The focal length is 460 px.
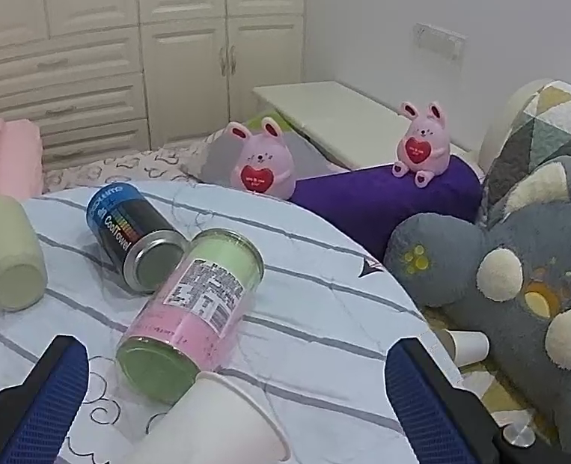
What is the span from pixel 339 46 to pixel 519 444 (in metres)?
1.944

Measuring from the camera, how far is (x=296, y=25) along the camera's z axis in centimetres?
205.3

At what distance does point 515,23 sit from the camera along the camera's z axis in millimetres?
1004

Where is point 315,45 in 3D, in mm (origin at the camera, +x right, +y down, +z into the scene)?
(152, -859, 2014)

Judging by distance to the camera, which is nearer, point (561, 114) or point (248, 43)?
point (561, 114)

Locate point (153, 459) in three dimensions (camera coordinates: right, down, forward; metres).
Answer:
(-0.064, 0.115, 0.204)

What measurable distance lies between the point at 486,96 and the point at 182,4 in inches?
52.10

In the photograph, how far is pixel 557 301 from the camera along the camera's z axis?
63.0 centimetres

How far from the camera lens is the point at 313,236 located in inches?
18.67

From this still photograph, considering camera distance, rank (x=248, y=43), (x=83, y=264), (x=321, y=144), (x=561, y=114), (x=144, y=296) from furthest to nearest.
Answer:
1. (x=248, y=43)
2. (x=321, y=144)
3. (x=561, y=114)
4. (x=83, y=264)
5. (x=144, y=296)

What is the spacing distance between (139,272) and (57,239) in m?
0.144

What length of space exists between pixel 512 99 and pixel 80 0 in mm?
1649

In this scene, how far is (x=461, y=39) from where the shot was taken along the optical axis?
3.964 ft

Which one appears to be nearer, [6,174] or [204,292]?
[204,292]

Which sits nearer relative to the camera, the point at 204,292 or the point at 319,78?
the point at 204,292

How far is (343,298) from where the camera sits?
39.5cm

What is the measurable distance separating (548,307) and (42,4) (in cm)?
197.0

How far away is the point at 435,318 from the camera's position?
83.0cm

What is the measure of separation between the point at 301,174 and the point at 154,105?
1093 millimetres

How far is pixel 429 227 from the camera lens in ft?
2.720

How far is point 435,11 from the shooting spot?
1268mm

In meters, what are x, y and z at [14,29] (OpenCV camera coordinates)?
(-1.100, -0.845, 1.536)

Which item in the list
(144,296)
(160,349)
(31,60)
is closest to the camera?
(160,349)
